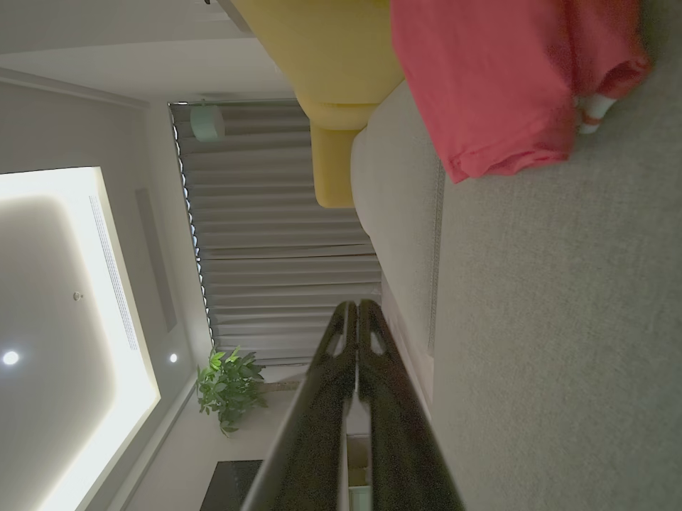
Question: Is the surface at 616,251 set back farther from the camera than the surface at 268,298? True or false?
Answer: False.

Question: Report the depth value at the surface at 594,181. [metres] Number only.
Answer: 0.148

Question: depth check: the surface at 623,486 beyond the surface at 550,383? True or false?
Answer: False.

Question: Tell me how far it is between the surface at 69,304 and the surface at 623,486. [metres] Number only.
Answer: 3.266

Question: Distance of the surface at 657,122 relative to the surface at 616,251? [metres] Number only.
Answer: 0.048

